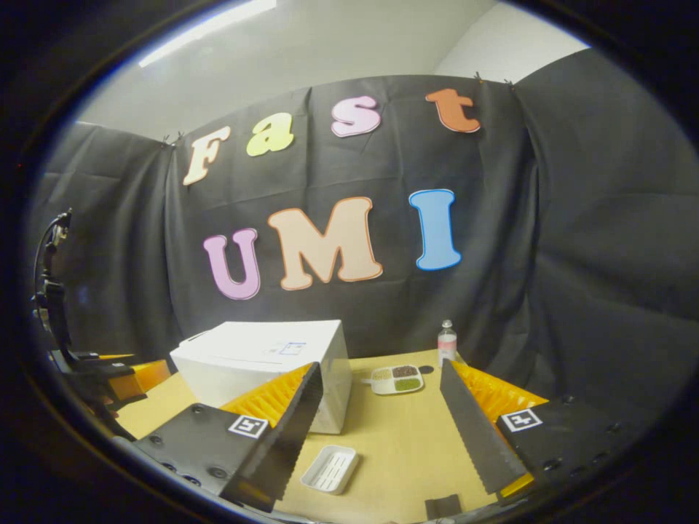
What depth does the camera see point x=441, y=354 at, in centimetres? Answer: Point x=441, y=354 sits about 63.9 cm away.
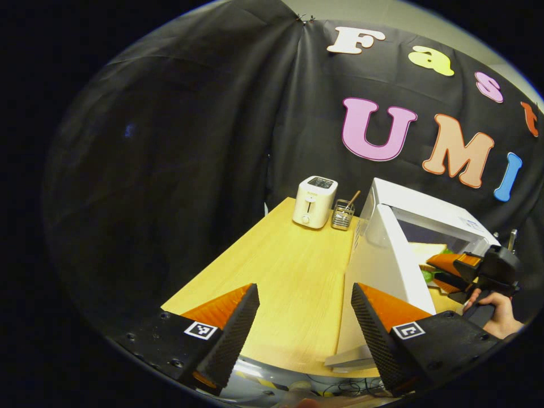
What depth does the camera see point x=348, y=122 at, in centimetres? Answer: Point x=348, y=122 sits about 68.2 cm away.
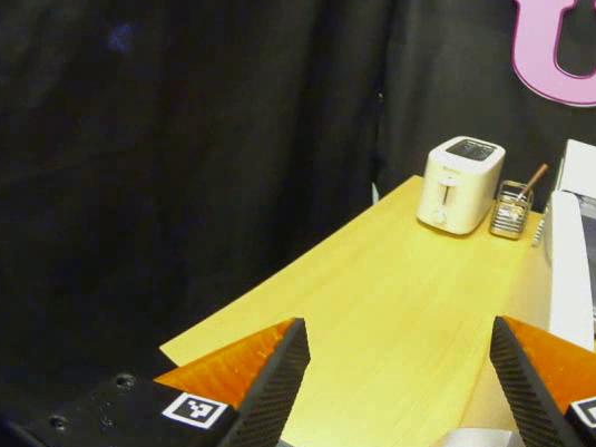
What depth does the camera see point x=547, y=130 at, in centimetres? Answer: Point x=547, y=130 sits about 63.5 cm away.
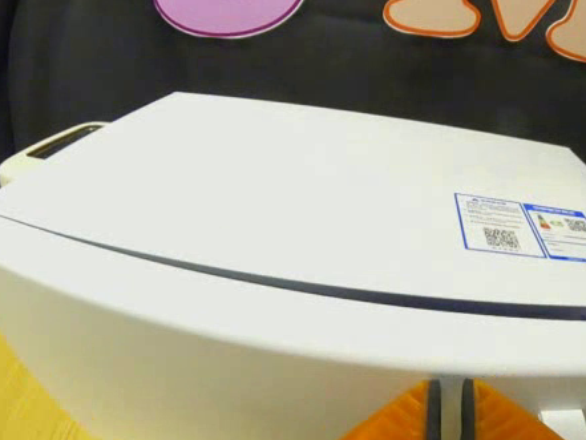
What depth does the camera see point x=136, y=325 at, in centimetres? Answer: Point x=136, y=325 sits about 15.2 cm away.
